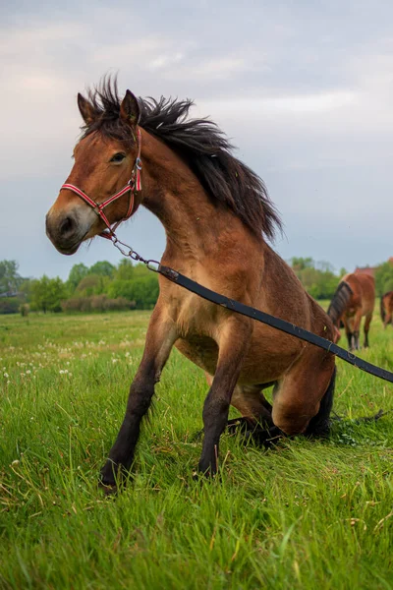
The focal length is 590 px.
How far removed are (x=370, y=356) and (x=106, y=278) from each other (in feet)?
33.4

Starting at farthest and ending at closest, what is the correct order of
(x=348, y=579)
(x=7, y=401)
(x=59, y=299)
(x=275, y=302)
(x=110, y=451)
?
(x=59, y=299)
(x=7, y=401)
(x=275, y=302)
(x=110, y=451)
(x=348, y=579)

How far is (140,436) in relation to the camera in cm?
405

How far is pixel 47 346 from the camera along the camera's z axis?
10445 millimetres

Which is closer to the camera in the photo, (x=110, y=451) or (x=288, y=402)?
(x=110, y=451)

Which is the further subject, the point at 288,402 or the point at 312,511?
the point at 288,402

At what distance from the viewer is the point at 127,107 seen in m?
3.60

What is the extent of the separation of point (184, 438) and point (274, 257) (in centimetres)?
160

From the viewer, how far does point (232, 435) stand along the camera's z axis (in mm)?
4879

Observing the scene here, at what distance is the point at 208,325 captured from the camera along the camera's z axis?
395cm

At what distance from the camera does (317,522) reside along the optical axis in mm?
2777

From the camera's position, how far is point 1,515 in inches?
128

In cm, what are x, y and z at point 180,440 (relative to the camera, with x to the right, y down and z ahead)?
(-13, 114, 466)

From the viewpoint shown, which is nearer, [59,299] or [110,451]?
[110,451]

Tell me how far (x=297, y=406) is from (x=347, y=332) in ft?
38.2

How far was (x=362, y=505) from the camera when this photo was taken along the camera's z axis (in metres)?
3.04

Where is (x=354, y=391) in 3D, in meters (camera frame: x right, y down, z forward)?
(1.79, 1.10, 6.70)

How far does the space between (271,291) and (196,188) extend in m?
1.04

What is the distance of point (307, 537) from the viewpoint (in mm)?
2650

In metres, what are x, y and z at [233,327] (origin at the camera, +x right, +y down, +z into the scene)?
(0.24, 0.22, 3.88)

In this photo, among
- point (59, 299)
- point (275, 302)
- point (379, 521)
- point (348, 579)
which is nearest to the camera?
point (348, 579)

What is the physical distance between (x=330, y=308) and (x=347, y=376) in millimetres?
7284

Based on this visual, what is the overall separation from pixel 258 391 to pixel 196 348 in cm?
131
